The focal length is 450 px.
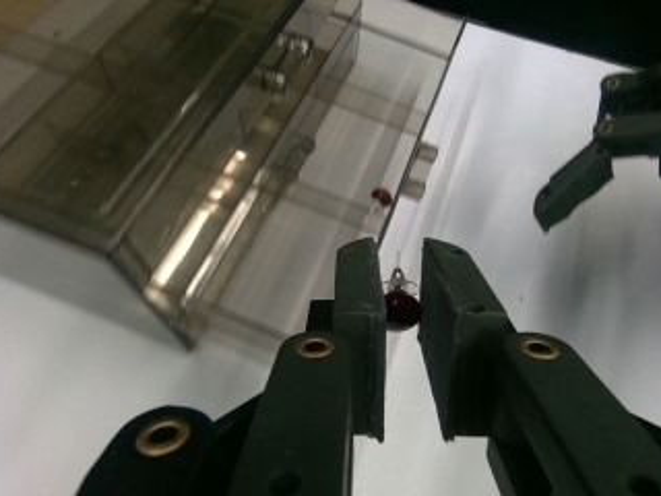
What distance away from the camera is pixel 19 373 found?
221 millimetres

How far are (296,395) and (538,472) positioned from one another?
3.7cm

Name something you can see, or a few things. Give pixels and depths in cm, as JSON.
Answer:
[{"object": "tiny red bead", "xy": [399, 304], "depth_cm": 9.5}]

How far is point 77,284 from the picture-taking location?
0.18 meters

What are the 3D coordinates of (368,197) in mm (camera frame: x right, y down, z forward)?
(24, -31, 275)

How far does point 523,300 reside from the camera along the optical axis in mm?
246

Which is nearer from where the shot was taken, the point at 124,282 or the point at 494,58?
the point at 124,282

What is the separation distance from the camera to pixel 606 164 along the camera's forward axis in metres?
0.18

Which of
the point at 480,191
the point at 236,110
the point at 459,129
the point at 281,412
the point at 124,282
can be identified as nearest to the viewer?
the point at 281,412

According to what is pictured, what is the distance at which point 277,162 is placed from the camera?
23.7 centimetres

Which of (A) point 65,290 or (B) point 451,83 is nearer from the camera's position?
(A) point 65,290

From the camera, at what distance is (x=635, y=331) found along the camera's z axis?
0.24 metres

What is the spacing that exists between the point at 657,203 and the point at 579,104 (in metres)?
0.09

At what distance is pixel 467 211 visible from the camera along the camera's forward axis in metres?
0.27

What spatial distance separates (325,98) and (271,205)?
0.08m

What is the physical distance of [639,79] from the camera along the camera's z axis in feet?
0.58

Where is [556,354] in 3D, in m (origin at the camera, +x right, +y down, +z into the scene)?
(0.035, 0.016, 0.067)

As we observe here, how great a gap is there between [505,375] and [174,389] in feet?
0.62
